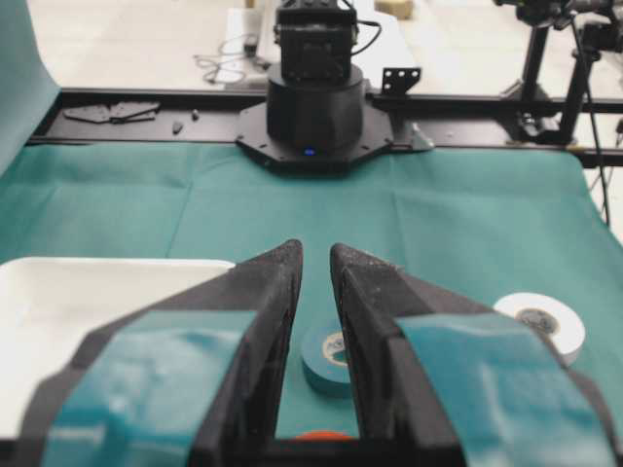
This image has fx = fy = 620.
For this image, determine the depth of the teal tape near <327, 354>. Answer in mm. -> 464 mm
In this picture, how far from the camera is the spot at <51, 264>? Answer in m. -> 0.513 m
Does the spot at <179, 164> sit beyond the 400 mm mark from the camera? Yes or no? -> Yes
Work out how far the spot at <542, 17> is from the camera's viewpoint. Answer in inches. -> 27.7 in
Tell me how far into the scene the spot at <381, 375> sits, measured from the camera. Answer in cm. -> 7.6 cm
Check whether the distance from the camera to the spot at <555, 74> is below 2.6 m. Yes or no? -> Yes
